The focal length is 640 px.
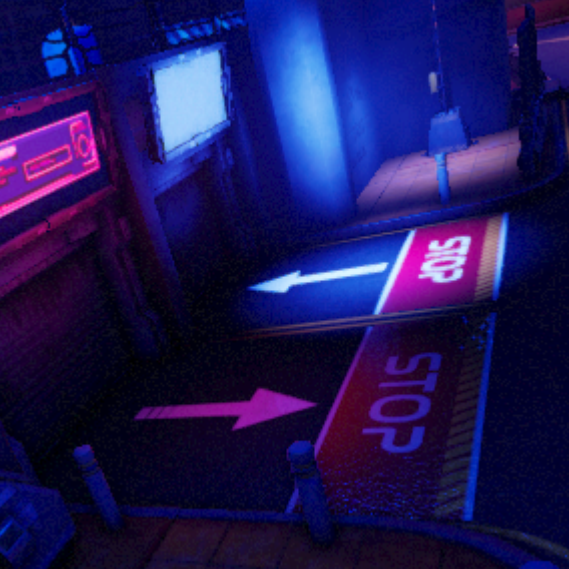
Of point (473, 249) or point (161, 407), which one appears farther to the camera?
point (473, 249)

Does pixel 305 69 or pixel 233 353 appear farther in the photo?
pixel 305 69

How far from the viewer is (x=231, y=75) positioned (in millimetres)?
15590

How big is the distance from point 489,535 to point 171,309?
7.47m

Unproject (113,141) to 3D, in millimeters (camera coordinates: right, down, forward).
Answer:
(-2708, -2152, 10246)

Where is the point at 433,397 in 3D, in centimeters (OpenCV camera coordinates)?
(180, 147, 832)

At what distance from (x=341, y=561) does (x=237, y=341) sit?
635 centimetres

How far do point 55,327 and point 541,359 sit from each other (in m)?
6.90

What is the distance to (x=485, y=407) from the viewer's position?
7.86 meters

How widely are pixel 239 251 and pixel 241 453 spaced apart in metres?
8.74

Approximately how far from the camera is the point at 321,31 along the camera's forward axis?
15497mm

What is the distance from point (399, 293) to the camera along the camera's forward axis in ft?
38.9

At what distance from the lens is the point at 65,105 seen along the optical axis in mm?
9192

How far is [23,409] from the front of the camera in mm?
8865

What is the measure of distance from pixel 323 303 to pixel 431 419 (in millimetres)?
4742

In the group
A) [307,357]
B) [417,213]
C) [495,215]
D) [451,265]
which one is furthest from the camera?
[417,213]

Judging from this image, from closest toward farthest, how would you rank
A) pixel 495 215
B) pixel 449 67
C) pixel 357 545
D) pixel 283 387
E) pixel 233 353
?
pixel 357 545 < pixel 283 387 < pixel 233 353 < pixel 495 215 < pixel 449 67

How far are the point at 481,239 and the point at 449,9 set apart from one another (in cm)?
922

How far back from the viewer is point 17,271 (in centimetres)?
910

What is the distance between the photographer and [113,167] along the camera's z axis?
10.3 meters

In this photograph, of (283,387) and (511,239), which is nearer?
(283,387)

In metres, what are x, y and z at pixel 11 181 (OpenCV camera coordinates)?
(-3.48, -1.29, 8.05)

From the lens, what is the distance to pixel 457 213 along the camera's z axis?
49.5ft
